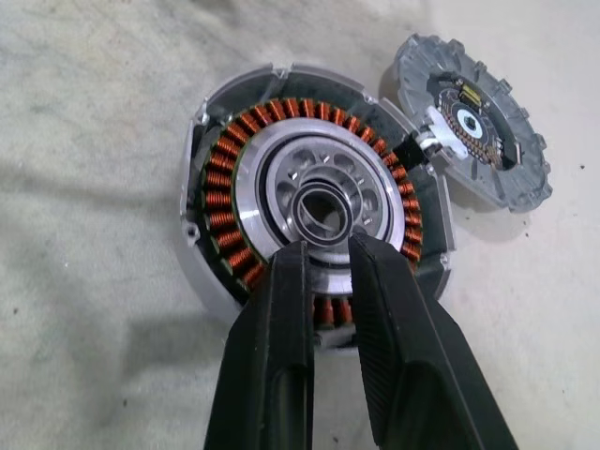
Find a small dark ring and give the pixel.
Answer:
[323, 211]

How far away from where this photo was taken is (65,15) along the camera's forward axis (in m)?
0.130

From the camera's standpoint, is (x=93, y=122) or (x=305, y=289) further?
(x=93, y=122)

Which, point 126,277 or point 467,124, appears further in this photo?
point 467,124

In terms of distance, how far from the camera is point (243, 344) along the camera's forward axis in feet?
0.208

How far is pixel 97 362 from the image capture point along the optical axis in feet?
0.333

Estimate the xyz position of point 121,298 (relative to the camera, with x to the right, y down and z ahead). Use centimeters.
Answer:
(-5.2, 2.1, 10.8)

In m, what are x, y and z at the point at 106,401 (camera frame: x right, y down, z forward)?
(-0.052, 0.048, 0.099)

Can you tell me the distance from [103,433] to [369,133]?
0.127 metres

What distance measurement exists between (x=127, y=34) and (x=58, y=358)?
0.115 m

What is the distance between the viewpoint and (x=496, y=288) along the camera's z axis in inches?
6.71

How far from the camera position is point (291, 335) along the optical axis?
6.1cm

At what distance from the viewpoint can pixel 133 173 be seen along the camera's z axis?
121 mm

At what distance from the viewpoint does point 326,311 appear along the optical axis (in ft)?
0.343

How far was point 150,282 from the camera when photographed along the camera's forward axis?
0.371ft

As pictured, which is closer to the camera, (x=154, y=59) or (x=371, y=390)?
(x=371, y=390)

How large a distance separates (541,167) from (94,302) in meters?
0.194
